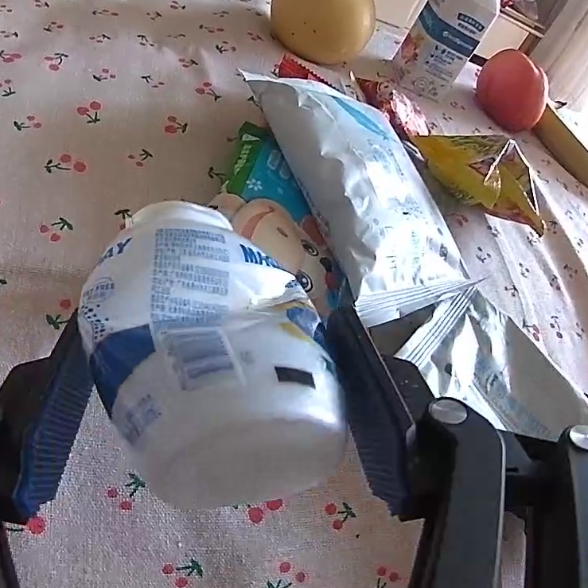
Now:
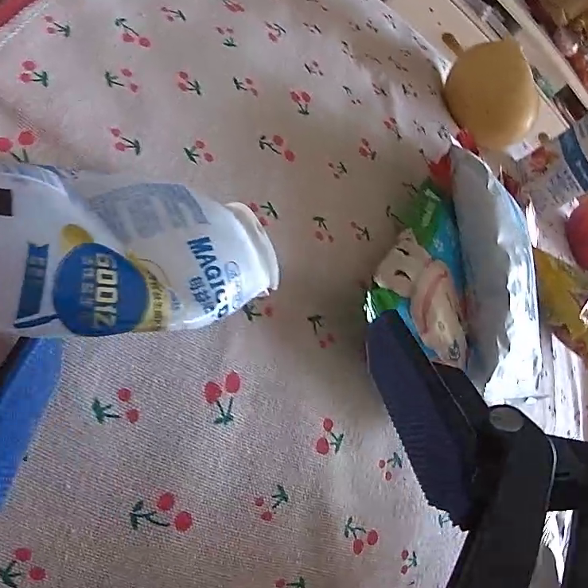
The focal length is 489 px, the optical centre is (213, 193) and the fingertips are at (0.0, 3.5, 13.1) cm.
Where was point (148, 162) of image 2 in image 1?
out of view
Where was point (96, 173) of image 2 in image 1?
out of view
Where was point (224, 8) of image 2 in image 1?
[2, 63]
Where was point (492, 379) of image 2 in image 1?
[364, 295]
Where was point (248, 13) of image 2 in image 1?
[27, 56]
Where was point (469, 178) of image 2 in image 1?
[276, 105]
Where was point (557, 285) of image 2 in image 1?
[455, 163]
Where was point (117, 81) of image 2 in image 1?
out of view
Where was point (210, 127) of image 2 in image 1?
out of view
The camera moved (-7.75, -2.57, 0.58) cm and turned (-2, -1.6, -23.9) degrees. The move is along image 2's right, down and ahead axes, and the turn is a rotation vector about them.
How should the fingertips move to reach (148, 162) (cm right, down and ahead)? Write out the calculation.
In image 1: out of view, so can't triangulate
Depth ≈ 17.1 cm
Right of the camera = (x − centre x) × depth / focal length = (148 − 213) × 17.1 / 489 = -2.3 cm
Down from the camera = (y − centre y) × depth / focal length = (162 − 193) × 17.1 / 489 = -1.1 cm
From the fingertips = (right, down, depth) − fingertips = (-2.3, -1.1, 17.1) − (0.0, 3.5, 13.1) = (-2.3, -4.6, 4.0) cm
Between the fingers? no
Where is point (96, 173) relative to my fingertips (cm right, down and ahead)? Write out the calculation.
In image 1: out of view, so can't triangulate
Depth ≈ 15.6 cm
Right of the camera = (x − centre x) × depth / focal length = (96 − 213) × 15.6 / 489 = -3.7 cm
Down from the camera = (y − centre y) × depth / focal length = (173 − 193) × 15.6 / 489 = -0.6 cm
From the fingertips = (right, down, depth) − fingertips = (-3.7, -0.6, 15.6) − (0.0, 3.5, 13.1) = (-3.7, -4.1, 2.5) cm
Between the fingers? no
